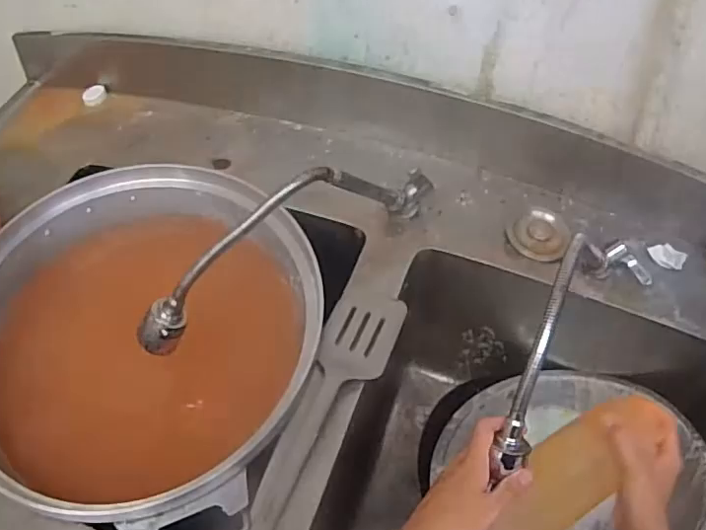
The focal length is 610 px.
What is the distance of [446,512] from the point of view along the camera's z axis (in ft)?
1.464

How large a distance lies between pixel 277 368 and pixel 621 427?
19.23 inches

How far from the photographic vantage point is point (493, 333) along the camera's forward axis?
86.0cm

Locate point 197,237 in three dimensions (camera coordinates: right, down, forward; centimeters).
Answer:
(-21.5, -4.3, 83.0)

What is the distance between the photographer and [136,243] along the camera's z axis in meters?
0.808

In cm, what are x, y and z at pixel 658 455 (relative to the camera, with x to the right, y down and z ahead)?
(28.1, 16.6, 48.6)

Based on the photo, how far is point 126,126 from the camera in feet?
2.874

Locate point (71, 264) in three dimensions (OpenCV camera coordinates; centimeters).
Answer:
(-38.7, -1.7, 77.7)

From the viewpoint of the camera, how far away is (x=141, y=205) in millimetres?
813

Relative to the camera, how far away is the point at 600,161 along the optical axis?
0.839 metres

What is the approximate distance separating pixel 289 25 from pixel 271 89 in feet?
0.415

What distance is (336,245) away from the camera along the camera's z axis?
742mm

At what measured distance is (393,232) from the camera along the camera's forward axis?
0.767 meters

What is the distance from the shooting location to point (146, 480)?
2.502 feet

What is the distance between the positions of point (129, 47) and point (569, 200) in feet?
2.289
